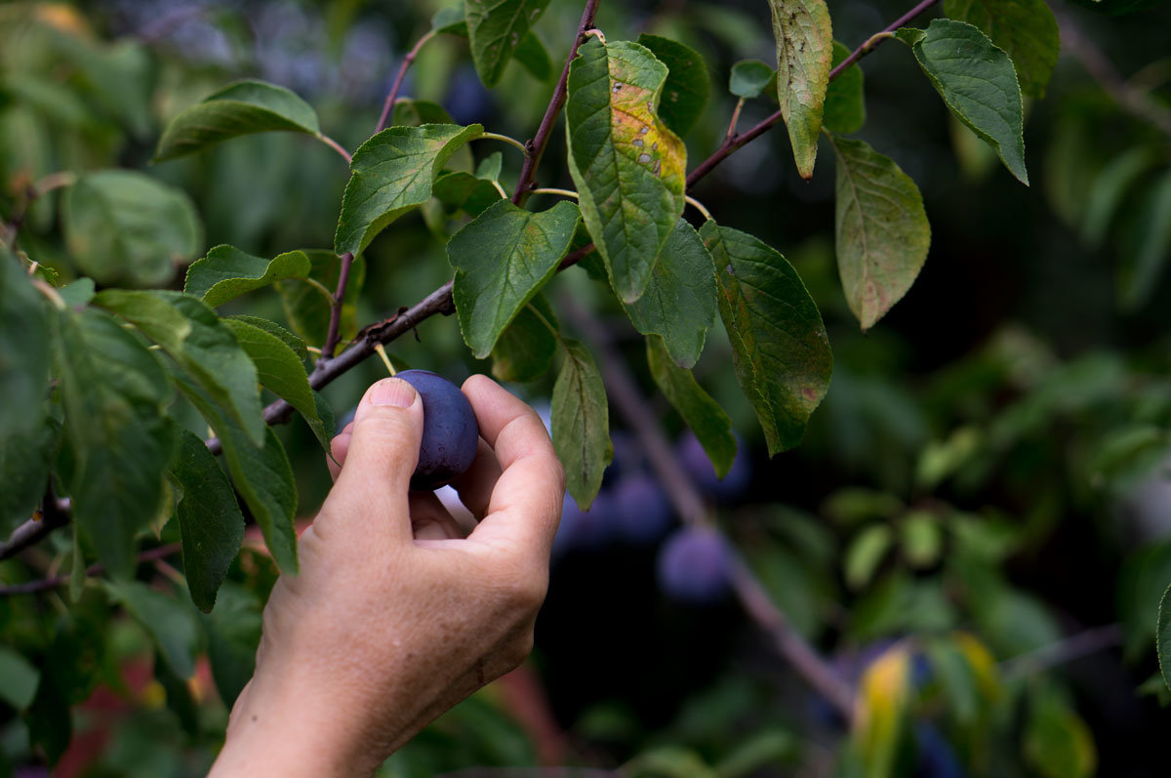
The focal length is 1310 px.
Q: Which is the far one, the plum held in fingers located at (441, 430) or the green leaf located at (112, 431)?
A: the plum held in fingers
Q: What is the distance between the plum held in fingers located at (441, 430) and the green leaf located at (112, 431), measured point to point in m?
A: approx. 0.147m
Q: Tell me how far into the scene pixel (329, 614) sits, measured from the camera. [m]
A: approx. 0.436m
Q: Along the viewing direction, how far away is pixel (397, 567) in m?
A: approx. 0.440m
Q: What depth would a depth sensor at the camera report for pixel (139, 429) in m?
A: approx. 0.368m
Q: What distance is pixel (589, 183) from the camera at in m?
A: approx. 0.425m
